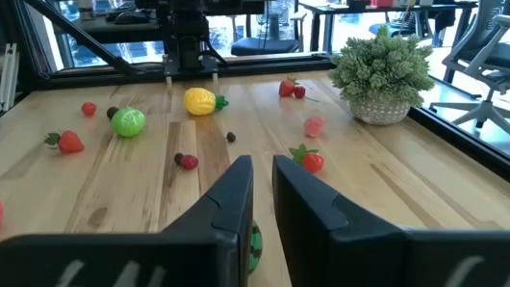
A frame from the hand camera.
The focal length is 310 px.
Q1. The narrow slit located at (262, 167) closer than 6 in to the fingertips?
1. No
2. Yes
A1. 1. No

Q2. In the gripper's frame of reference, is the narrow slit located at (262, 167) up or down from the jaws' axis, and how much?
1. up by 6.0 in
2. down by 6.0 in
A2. 2. down by 6.0 in

